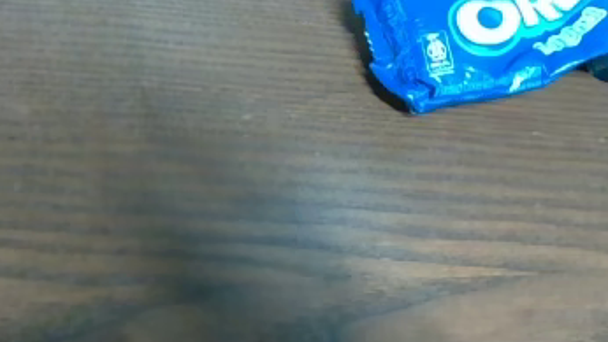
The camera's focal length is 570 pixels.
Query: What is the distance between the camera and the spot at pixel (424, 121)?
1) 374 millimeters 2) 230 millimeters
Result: 2) 230 millimeters
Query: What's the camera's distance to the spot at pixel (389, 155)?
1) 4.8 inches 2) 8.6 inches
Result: 2) 8.6 inches
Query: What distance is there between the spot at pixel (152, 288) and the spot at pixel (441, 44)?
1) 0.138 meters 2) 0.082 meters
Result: 1) 0.138 meters
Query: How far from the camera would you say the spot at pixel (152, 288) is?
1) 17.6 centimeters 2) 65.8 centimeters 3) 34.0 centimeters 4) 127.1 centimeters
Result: 1) 17.6 centimeters
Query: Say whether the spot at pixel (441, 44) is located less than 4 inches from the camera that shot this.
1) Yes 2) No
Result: 2) No
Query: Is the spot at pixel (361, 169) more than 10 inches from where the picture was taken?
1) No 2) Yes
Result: 1) No
